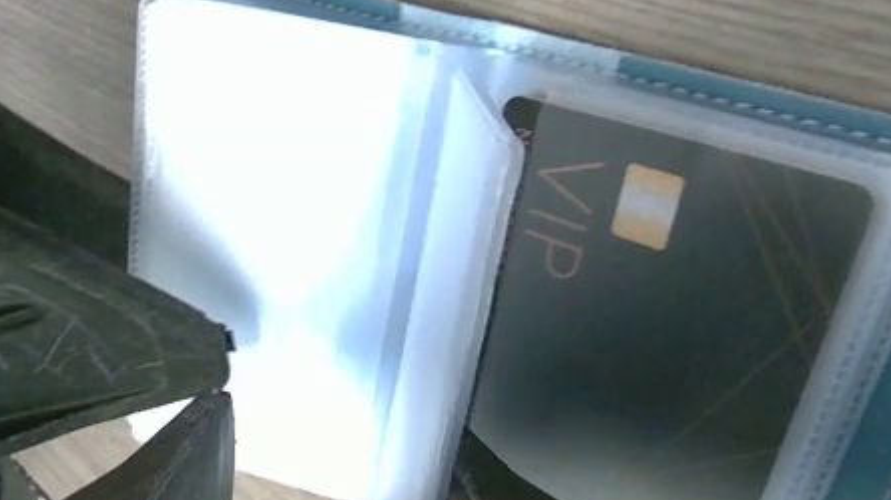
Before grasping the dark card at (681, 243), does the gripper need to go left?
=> No.
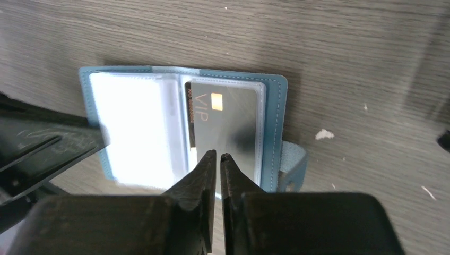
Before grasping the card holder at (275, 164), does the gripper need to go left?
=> No.
